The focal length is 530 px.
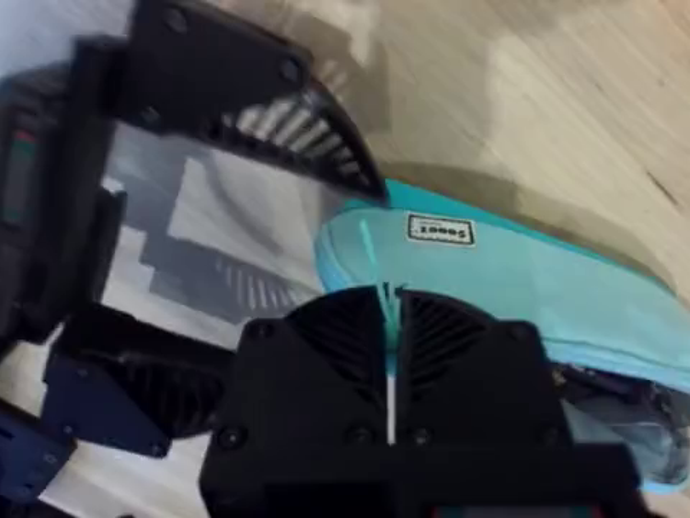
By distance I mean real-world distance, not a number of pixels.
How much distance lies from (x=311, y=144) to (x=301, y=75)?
0.029 m

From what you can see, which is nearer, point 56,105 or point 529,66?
point 56,105

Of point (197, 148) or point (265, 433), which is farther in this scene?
point (197, 148)

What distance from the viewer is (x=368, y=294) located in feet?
0.541

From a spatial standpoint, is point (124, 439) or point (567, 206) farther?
point (567, 206)

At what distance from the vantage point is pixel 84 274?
0.201 m

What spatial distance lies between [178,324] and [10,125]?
0.203 meters

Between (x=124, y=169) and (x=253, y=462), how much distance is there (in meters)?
0.232

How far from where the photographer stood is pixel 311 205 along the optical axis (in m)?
0.295

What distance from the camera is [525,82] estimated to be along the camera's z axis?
0.261 m

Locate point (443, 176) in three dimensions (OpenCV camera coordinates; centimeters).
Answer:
(5.4, -4.5, 28.4)

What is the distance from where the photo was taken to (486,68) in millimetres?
259

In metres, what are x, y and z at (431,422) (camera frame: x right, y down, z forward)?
(0.019, 0.035, 0.111)

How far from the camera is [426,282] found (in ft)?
0.738

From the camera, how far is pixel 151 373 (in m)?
0.219

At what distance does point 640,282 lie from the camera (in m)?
0.258

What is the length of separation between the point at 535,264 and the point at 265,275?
0.512 ft

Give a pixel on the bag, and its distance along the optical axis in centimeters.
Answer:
(538, 281), 23.1 centimeters
